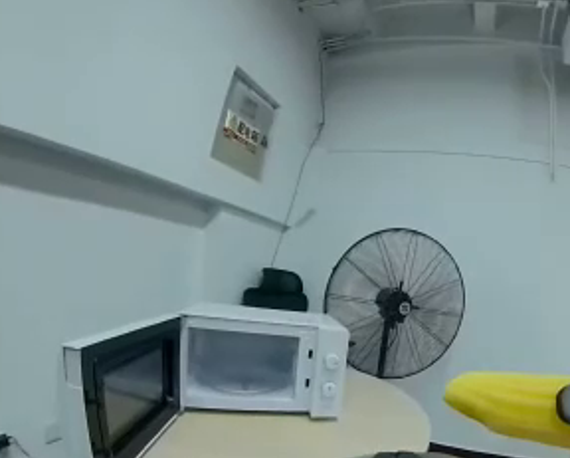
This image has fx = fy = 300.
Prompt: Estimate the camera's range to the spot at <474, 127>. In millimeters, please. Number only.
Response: 1833

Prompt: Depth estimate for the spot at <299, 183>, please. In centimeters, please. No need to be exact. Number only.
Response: 242

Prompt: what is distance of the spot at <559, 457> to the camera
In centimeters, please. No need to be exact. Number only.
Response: 100

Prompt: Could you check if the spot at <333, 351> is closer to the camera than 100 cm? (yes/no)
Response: Yes

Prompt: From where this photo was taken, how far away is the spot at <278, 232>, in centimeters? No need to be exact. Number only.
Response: 227

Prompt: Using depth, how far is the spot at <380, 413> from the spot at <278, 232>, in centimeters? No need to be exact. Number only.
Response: 165

